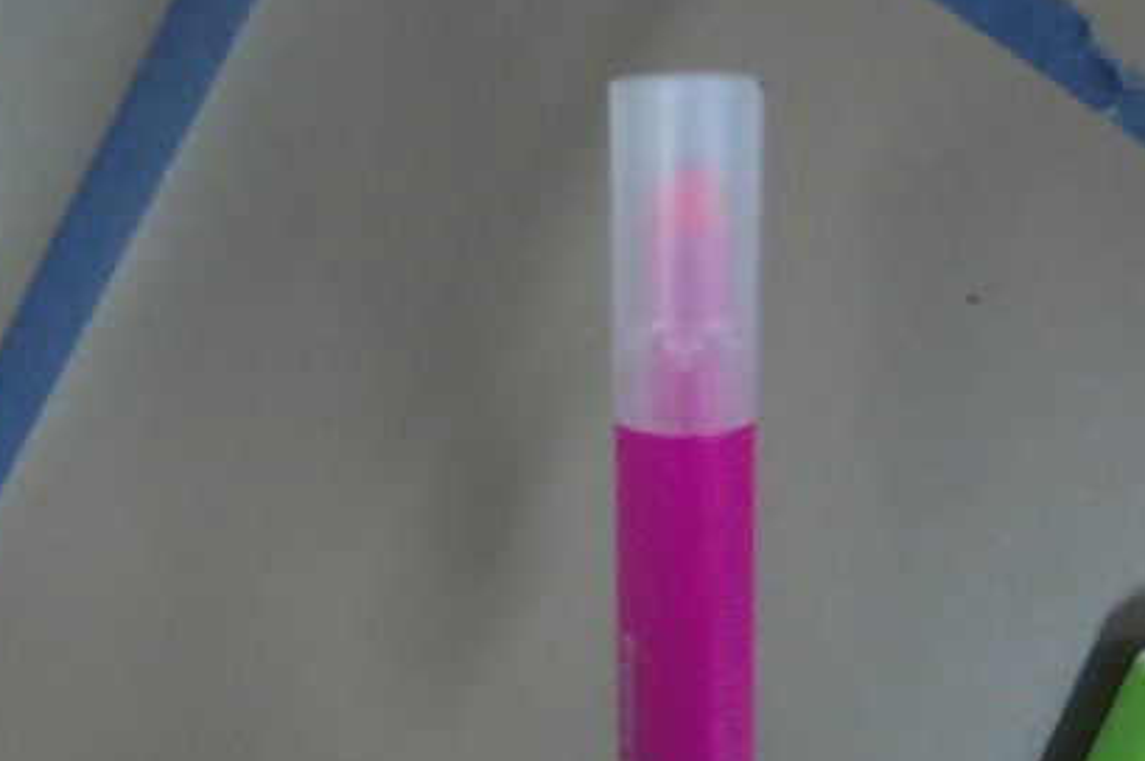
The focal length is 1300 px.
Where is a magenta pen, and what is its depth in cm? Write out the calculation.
Position in the image: (681, 127)
Opposite edges: (620, 604), (751, 604)
Span in the image = 751 − 620 = 131 px
Actual span ≈ 1.4 cm
Depth = focal length × actual span ÷ span in the image = 1300 × 1.4 ÷ 131 = 13.9 cm
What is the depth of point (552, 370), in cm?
19.9
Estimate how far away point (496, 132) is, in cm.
18.9
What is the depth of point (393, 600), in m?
0.211
